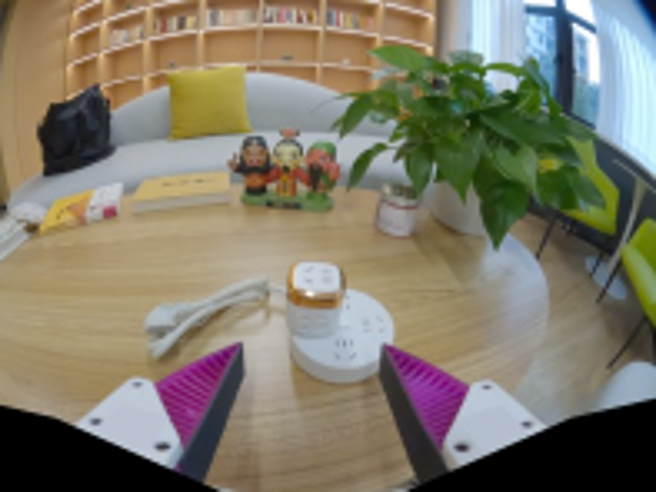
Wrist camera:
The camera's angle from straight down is 57 deg.
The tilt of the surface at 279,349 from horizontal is 0 deg.
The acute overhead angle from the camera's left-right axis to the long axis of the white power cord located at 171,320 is 50 deg.
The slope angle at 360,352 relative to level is 3 deg.
